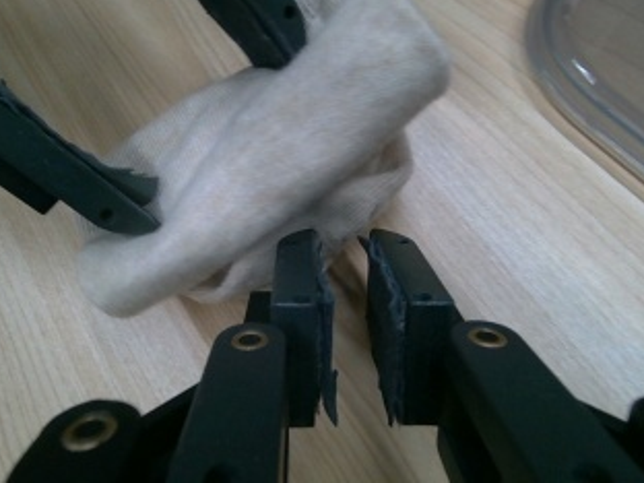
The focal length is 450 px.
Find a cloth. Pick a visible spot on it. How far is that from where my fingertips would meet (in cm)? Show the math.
Where the fingertips would meet: at (340, 261), depth ≈ 11.2 cm
Cloth: at (277, 155), depth ≈ 8.6 cm
Ahead = object depth - fingertip depth = 8.6 - 11.2 = -2.6 cm
Right of the fingertips ≈ -1.4 cm
Down from the fingertips ≈ -2.2 cm
Straight-line distance = sqrt(ahead^2 + right^2 + down^2) = sqrt((-2.6)^2 + (-1.4)^2 + (-2.2)^2) = 3.7 cm
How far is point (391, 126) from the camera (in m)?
0.086
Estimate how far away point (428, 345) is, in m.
0.067
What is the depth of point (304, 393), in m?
0.066
